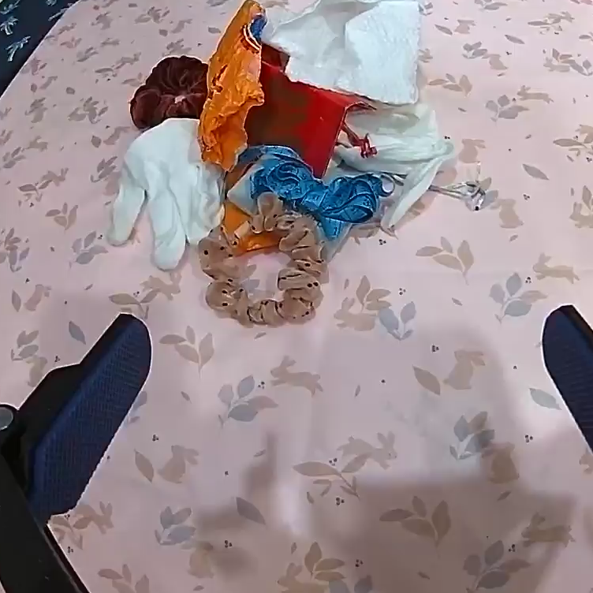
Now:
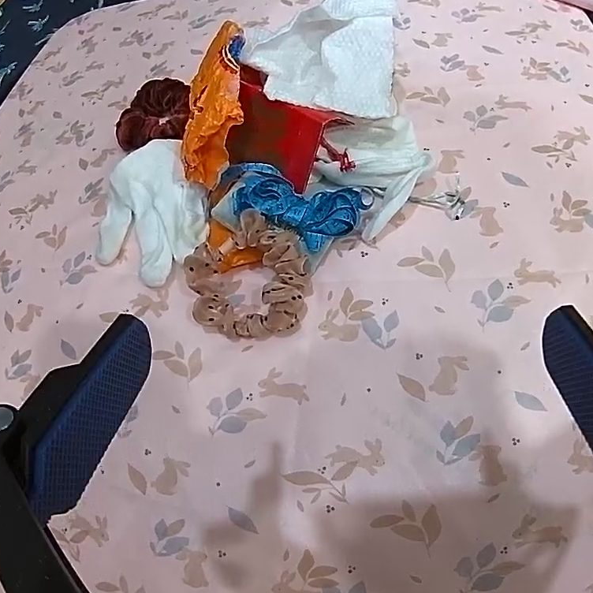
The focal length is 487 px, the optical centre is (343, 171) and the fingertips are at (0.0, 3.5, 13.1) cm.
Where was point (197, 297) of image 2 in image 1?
[211, 281]
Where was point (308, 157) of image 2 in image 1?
[329, 141]
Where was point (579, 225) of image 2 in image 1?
out of view
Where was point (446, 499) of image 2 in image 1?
[457, 495]
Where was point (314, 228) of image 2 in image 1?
[332, 214]
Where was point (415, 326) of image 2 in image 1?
[432, 318]
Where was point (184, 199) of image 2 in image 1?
[200, 180]
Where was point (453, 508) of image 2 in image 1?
[463, 504]
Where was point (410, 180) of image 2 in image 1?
[431, 169]
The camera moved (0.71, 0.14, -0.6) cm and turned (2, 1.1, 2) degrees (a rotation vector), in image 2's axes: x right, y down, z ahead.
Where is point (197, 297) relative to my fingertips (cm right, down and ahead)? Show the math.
In image 1: (211, 281)
Lens distortion: small
Corrected for the turn = (211, 281) rotated by (-2, -1.1, -2) degrees = (204, 304)
Disparity in x = 204 - 197 = 7 px, too small to triangulate
Estimated depth ≈ 29.2 cm
Right of the camera ≈ -9.2 cm
Down from the camera ≈ 8.0 cm
From the fingertips = (right, down, depth) - fingertips = (-9.2, 8.0, 29.2) - (0.0, 3.5, 13.1) = (-9.2, 4.5, 16.1) cm
Is that point where the fingertips would close? no
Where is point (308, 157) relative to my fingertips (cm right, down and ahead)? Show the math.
In image 1: (329, 141)
Lens distortion: small
Corrected for the turn = (329, 141) rotated by (-2, -1.1, -2) degrees = (319, 159)
Disparity in x = 319 - 308 = 11 px
Pixels from centre = 319 - 343 = -24 px
Depth = (focal length · move right - pixels from centre · move ahead) / disparity = (487 · 0.71 - (-24) · (-0.6)) / 11 = (345.77 - 14.4) / 11 = 331.37 / 11 = 30.1 cm
Right of the camera = (x - centre x) · depth / focal length = (308 - 343) · 30.1 / 487 = -2.2 cm
Down from the camera = (y - centre y) · depth / focal length = (157 - 171) · 30.1 / 487 = -0.9 cm
From the fingertips = (right, down, depth) - fingertips = (-2.2, -0.9, 30.1) - (0.0, 3.5, 13.1) = (-2.2, -4.4, 17.0) cm
Is that point where the fingertips would close? no
